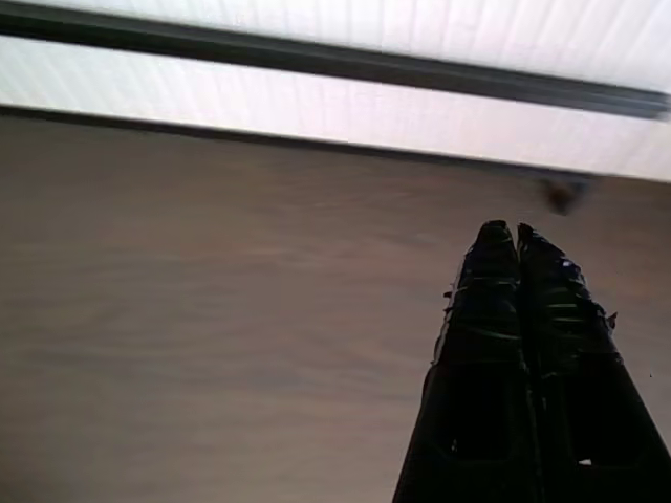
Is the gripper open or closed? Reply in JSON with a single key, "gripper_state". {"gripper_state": "closed"}
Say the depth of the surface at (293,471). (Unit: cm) 67.1 centimetres
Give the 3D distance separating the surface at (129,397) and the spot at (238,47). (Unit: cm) 38.4 centimetres
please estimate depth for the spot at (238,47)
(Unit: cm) 47.6 centimetres
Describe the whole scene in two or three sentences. A black gripper reaches up from the lower right over a plain brownish surface with a faint wood-like grain. Across the top is a bright white ribbed panel crossed by a dark bar, with a dark edge where it meets the brown surface. A small, blurry dark object sits near that edge on the right.
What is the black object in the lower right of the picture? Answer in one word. Gripper
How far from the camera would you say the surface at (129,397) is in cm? 69.9 centimetres
